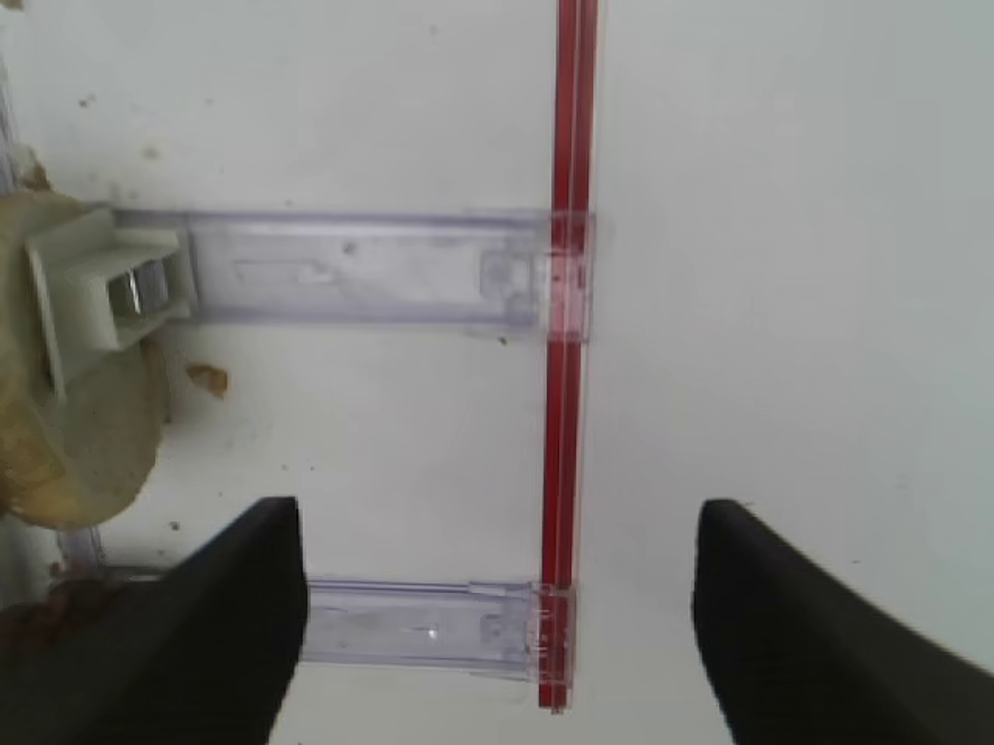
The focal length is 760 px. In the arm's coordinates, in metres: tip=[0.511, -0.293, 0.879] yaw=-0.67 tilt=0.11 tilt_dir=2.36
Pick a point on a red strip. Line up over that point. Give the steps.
Red strip: pixel (570, 357)
Where the gripper would land: (540, 323)
Error right in the image ~ 0.009 m
Error up in the image ~ -0.010 m
Image right, in the arm's axes = (cos(yaw), sin(yaw)) = (cos(-0.67), sin(-0.67)) = (0.784, -0.621)
Image up, in the arm's axes = (-sin(yaw), cos(yaw)) = (0.621, 0.784)
Move = error right * image right + error up * image up = 0.009 * (0.784, -0.621) + (-0.010) * (0.621, 0.784) = (0.001, -0.013) m
Goal = tip + move = (0.511, -0.293) + (0.001, -0.013) = (0.512, -0.306) m
Distance to move = sqrt(0.001**2 + (-0.013)**2) = 0.013 m
Lined up already (within 0.02 m)? 0.013 < 0.02, so yes
